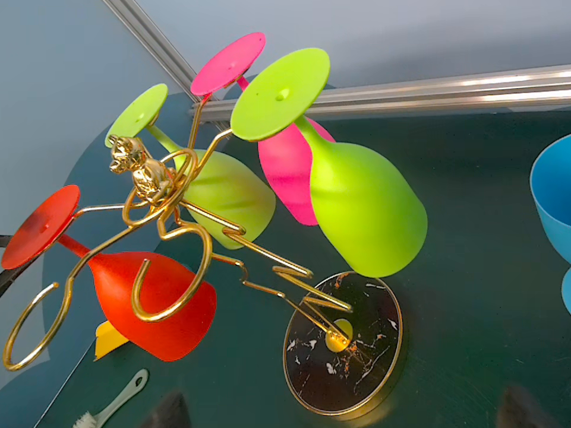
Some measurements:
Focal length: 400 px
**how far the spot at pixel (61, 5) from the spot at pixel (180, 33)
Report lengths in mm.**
about 204mm

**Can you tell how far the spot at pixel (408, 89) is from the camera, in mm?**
about 560mm

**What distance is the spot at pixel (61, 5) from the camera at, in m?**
about 0.759m

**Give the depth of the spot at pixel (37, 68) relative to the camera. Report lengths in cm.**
about 74.9cm

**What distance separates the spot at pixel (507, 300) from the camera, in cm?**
about 39.7cm

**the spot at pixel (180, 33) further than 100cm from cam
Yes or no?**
no

